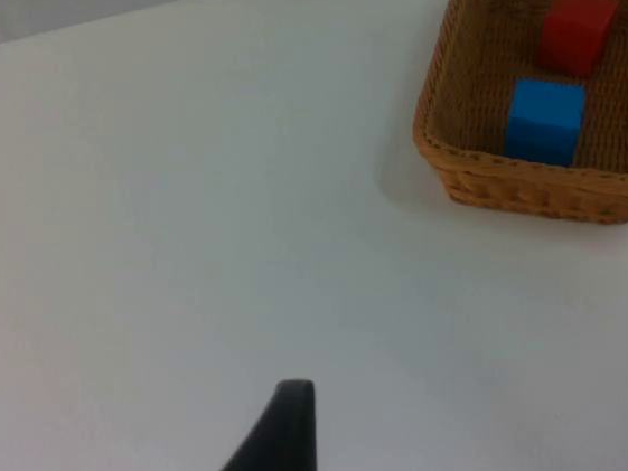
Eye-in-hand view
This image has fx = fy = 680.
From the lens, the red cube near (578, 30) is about 55.7 cm away.
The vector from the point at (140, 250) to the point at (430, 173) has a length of 23.0 cm.
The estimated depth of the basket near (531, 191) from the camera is 47.4 cm.
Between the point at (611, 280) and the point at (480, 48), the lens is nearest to the point at (611, 280).
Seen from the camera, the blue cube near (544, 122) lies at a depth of 48.0 cm.
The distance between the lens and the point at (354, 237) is 50.5 cm.
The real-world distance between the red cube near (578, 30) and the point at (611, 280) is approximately 21.6 cm.
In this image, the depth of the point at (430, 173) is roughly 54.3 cm.
